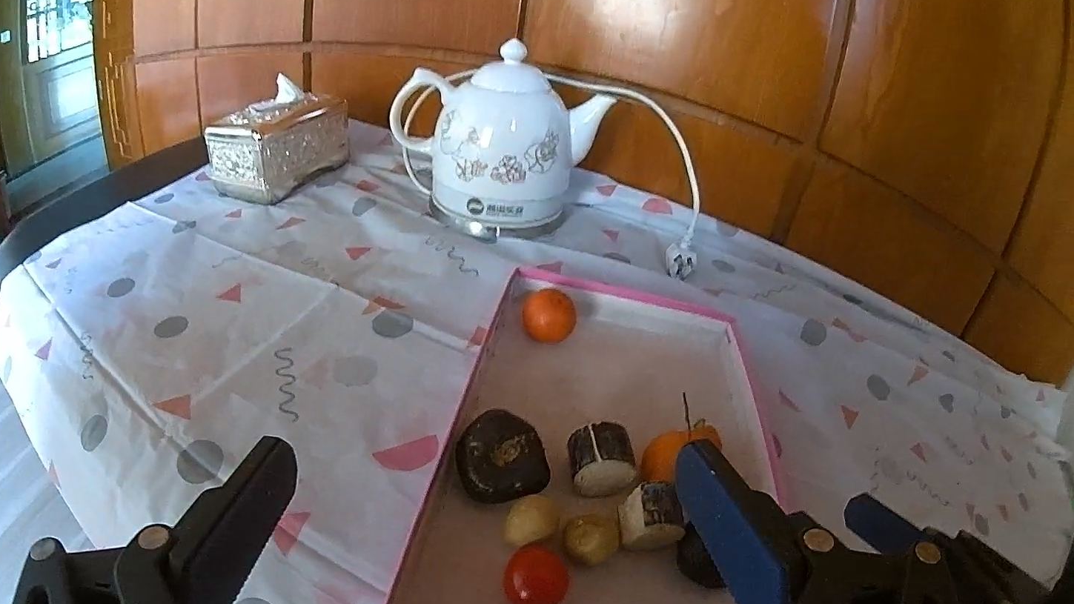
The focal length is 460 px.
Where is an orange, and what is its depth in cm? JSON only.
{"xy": [548, 312], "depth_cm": 31.3}
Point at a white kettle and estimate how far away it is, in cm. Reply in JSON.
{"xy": [507, 144], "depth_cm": 40.5}
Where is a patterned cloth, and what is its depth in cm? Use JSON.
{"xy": [190, 325], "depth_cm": 30.4}
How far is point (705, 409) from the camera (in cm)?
28.3
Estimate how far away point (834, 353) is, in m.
0.35
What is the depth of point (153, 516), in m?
0.18
